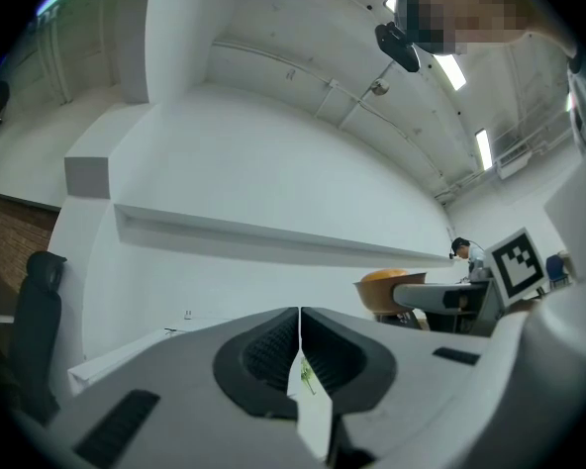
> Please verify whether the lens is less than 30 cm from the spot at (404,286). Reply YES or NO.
YES.
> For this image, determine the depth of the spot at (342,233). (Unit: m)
0.97 m.
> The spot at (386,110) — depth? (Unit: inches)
57 in.
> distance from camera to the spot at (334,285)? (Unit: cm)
98 cm.
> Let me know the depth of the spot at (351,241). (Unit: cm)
101 cm.
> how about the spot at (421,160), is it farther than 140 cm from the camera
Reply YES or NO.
YES.
